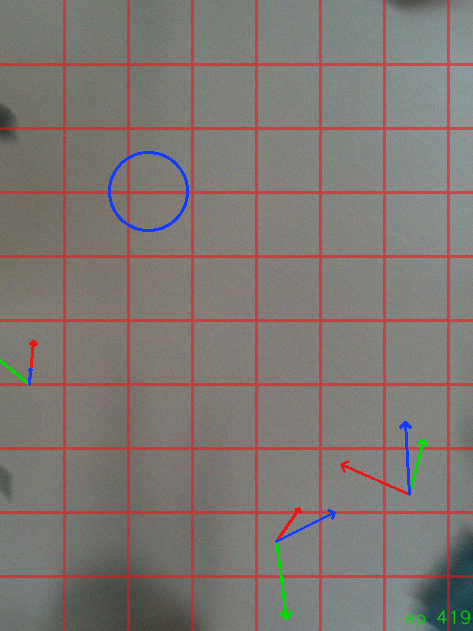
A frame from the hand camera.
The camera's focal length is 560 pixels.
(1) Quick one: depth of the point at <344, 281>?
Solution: Looks like 535 millimeters.
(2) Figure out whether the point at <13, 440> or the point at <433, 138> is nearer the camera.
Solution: The point at <433, 138>.
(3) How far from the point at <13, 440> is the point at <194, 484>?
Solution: approx 217 millimeters
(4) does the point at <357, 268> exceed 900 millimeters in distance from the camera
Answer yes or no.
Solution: No
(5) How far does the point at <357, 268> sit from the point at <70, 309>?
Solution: Straight line: 303 millimeters.
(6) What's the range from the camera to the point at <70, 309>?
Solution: Looks like 597 millimeters.
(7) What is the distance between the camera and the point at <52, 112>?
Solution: Depth: 611 millimeters.
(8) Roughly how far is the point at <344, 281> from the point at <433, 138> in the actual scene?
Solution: It comes to 150 millimeters.
